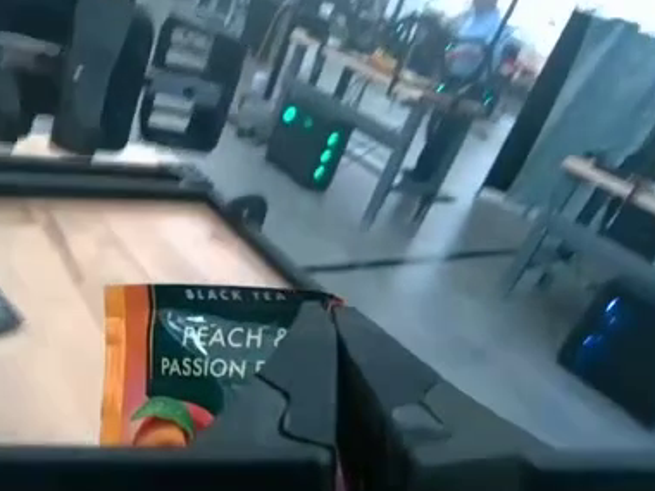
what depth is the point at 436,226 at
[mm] 3987 millimetres
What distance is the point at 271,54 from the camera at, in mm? 4196 millimetres
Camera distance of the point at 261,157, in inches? 152.6 inches
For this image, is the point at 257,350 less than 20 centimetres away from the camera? Yes
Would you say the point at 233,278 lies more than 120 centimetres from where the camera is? No
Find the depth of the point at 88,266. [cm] 52.6 centimetres
